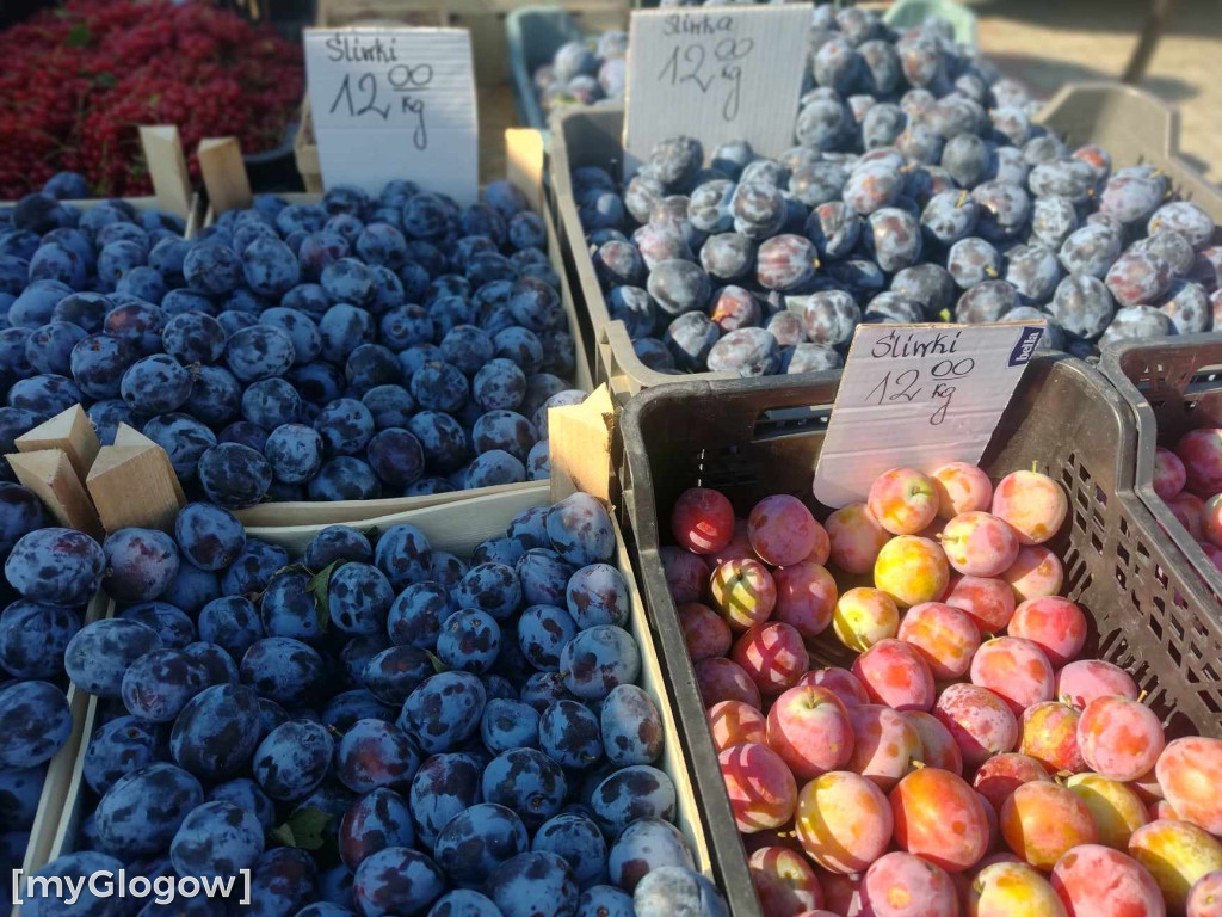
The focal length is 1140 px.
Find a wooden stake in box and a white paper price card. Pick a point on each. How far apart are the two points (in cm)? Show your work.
Wooden stake in box: at (135, 482), depth ~ 59.9 cm
White paper price card: at (919, 400), depth ~ 65.7 cm
Difference in the image plane ~ 43.1 cm
Depth difference = 65.7 - 59.9 = 5.8 cm
Total distance = sqrt(difference in the image plane**2 + depth difference**2) = sqrt(43.1**2 + 5.8**2) = 43.5 cm
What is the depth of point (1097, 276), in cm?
81.9
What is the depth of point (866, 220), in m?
0.839
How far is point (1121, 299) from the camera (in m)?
0.799
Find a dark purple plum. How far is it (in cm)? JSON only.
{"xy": [479, 843], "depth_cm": 51.7}
